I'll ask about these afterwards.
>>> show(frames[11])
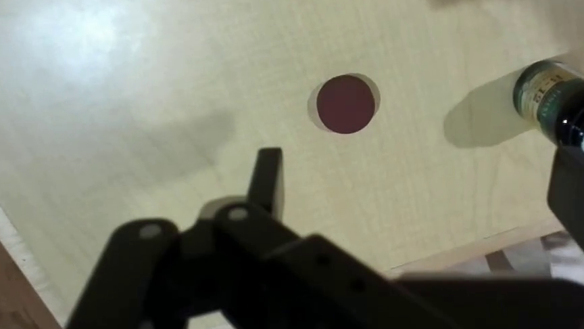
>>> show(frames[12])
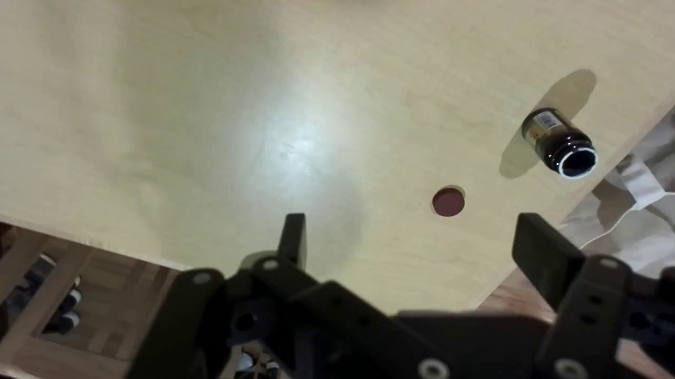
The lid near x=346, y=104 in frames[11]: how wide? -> about 1.7in
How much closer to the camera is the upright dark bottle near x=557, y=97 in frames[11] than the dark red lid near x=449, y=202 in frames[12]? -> 7.9in
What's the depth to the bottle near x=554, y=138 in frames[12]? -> about 15.4in
